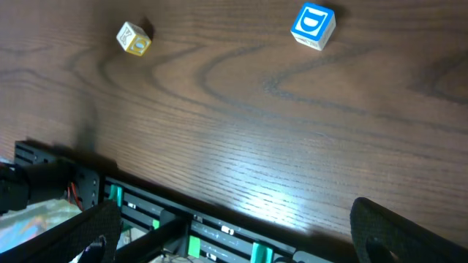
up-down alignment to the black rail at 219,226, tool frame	down by 0.151 m
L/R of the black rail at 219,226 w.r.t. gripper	left
